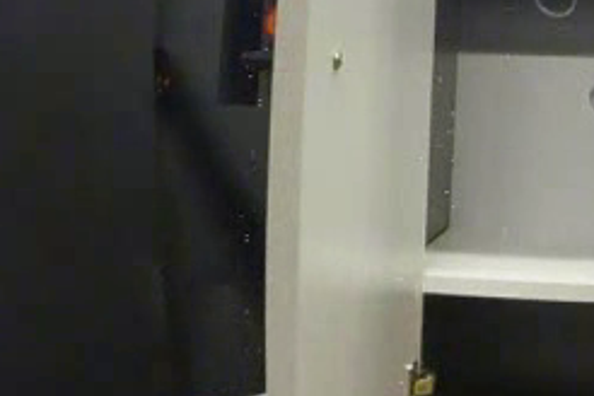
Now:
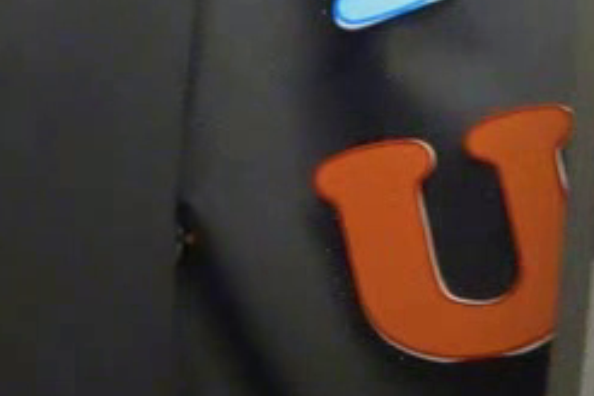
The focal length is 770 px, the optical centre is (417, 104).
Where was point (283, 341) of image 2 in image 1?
[242, 164]
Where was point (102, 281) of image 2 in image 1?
[94, 113]
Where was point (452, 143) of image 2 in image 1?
out of view
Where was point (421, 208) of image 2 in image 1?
hidden
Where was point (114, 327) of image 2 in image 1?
[105, 152]
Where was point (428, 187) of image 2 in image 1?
hidden
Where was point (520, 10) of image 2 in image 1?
out of view
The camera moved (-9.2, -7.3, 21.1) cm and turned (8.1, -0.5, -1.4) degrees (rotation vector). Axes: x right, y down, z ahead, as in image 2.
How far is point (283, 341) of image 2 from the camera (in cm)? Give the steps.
In image 1: (242, 164)
Lens distortion: too large to triangulate
Depth by eye ≈ 87.1 cm
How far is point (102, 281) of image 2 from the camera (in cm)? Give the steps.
In image 1: (94, 113)
Lens distortion: too large to triangulate
Depth by eye ≈ 75.6 cm
